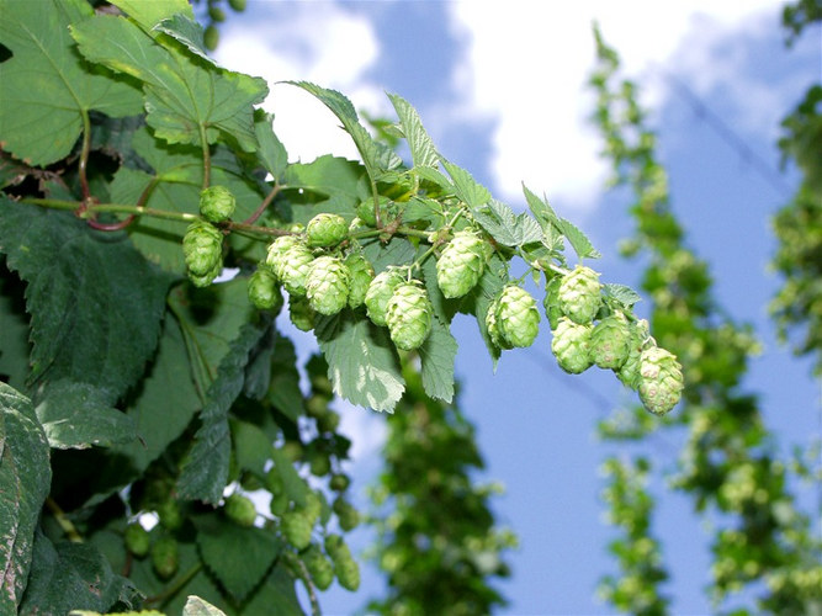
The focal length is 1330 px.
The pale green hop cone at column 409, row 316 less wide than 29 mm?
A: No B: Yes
B: Yes

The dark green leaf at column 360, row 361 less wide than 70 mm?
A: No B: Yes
B: Yes

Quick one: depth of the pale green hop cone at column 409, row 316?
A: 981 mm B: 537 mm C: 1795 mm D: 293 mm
B: 537 mm

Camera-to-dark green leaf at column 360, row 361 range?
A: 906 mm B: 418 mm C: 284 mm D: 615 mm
D: 615 mm

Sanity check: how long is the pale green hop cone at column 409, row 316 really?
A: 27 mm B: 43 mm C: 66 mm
A: 27 mm

